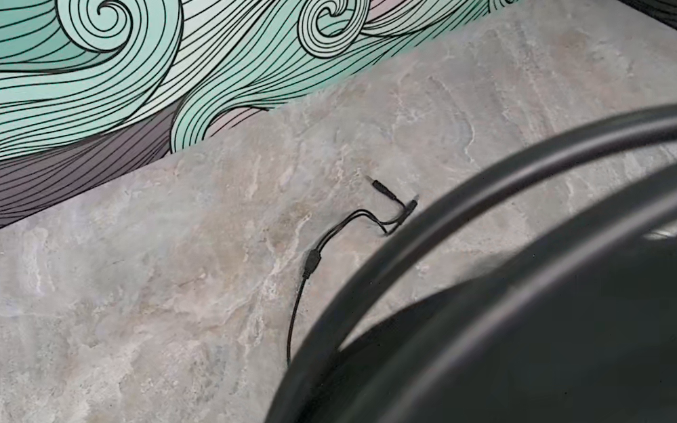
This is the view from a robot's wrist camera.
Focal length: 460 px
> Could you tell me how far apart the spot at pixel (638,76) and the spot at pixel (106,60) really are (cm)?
68.9cm
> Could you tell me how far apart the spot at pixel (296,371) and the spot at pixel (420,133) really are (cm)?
58.9cm
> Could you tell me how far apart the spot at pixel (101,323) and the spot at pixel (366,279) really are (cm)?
49.4cm
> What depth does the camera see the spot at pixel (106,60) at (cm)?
55.2cm
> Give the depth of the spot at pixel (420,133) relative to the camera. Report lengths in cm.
64.6cm
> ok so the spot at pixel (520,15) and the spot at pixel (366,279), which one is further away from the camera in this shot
the spot at pixel (520,15)
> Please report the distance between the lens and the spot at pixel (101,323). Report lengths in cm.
47.6cm
